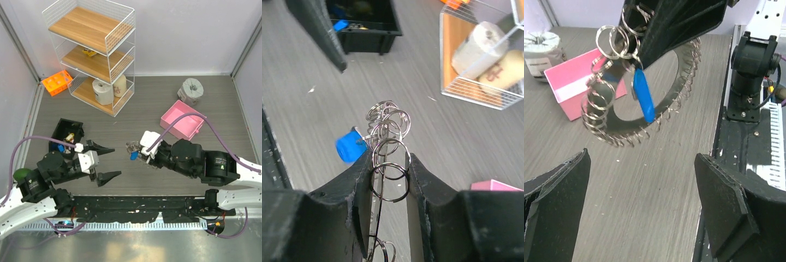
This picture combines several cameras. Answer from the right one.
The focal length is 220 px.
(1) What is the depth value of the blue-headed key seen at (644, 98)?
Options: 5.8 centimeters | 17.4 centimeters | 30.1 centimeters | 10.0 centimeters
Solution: 17.4 centimeters
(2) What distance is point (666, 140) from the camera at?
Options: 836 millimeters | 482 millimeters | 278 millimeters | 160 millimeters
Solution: 482 millimeters
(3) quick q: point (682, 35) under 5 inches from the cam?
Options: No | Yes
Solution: No
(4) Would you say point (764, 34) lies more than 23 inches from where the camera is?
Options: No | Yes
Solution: No
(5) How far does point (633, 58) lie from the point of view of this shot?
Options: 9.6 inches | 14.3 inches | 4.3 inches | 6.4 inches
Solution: 6.4 inches
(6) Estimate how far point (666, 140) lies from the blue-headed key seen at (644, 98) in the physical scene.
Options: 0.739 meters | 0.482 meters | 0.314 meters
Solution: 0.314 meters
